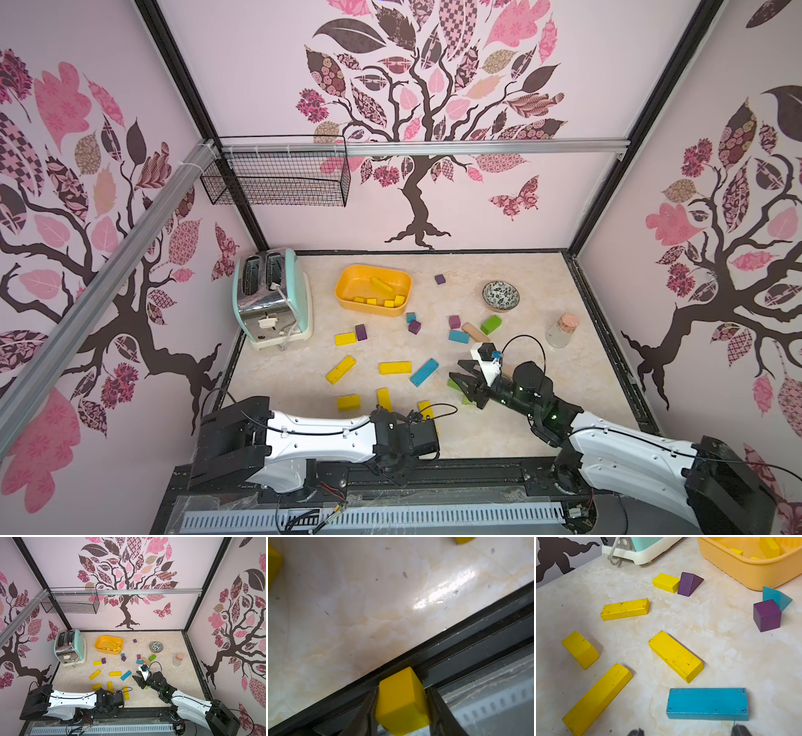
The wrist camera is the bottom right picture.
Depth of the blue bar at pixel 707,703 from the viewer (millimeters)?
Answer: 238 millimeters
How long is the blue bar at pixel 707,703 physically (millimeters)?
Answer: 91 millimeters
